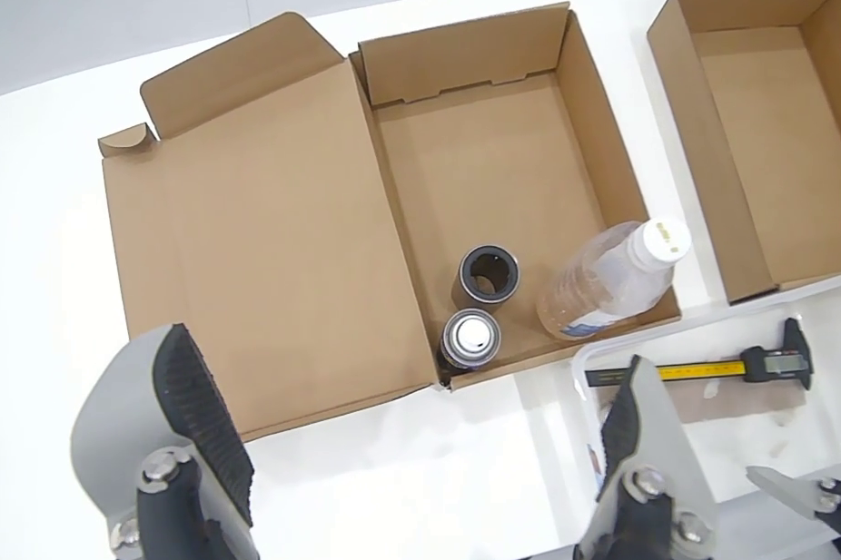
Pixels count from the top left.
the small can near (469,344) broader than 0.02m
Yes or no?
yes
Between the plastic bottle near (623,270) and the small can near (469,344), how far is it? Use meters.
0.115
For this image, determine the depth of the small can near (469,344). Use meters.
0.320
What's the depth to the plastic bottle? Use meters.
0.278
